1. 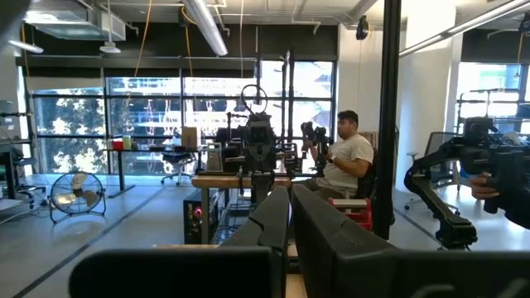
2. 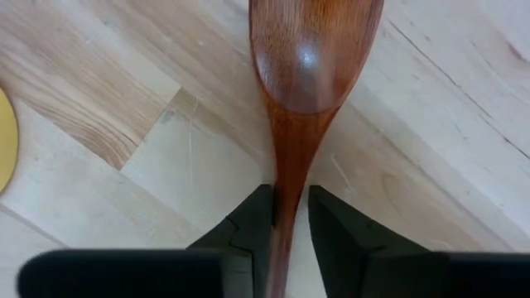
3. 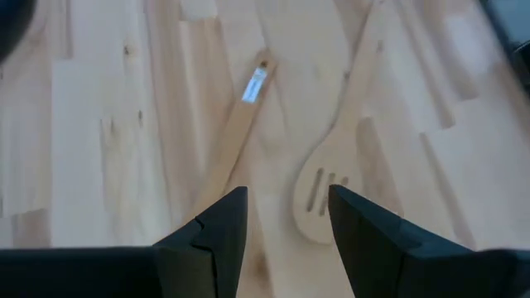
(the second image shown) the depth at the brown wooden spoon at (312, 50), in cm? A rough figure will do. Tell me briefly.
Somewhere near 9 cm.
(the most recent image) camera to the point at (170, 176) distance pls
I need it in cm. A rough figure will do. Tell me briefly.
Maybe 24 cm.
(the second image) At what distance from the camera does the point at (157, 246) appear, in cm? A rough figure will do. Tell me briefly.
Roughly 12 cm from the viewpoint.
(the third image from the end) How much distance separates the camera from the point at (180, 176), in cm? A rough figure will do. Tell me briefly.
About 461 cm.
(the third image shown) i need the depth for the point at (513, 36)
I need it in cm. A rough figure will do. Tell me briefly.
I'd say 32 cm.
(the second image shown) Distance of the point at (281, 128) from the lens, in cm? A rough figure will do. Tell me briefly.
The depth is 9 cm.
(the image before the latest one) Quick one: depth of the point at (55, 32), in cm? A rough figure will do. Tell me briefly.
It's 9 cm away.
